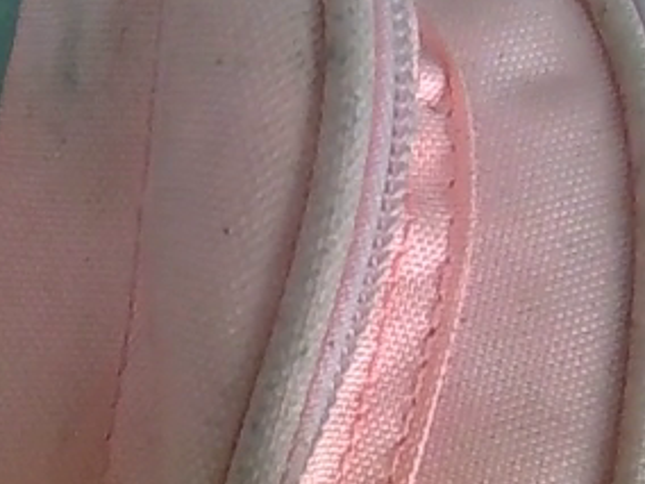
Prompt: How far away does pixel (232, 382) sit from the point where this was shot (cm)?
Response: Looks like 8.0cm.

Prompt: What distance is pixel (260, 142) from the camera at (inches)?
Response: Around 3.3in.

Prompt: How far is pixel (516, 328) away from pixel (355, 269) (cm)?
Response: It's about 3.4cm.

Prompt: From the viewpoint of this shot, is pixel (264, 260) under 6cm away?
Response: no

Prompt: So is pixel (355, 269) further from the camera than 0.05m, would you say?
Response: yes

